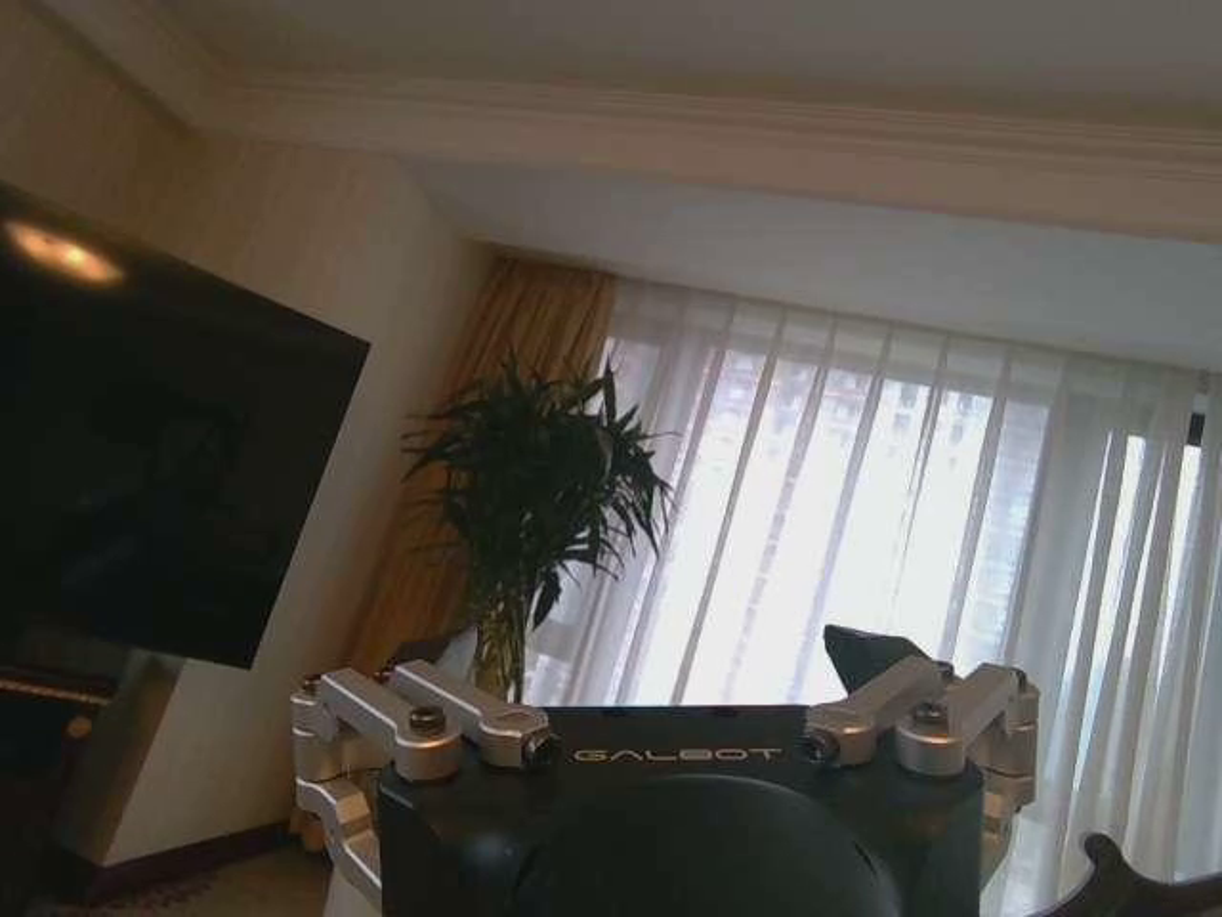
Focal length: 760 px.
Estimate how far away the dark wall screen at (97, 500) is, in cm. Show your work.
Actual size ≈ 88.9 cm
Edge pixels: (50, 629), (186, 264)
Size in pixels = √((186 - 50)² + (629 - 264)²) = 390 px
Distance from the camera = focal length · actual size / size in pixels = 760 · 88.9 / 390 = 173.2 cm
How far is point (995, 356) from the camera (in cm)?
250.8
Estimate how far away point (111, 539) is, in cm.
172.8
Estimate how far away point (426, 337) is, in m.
2.696
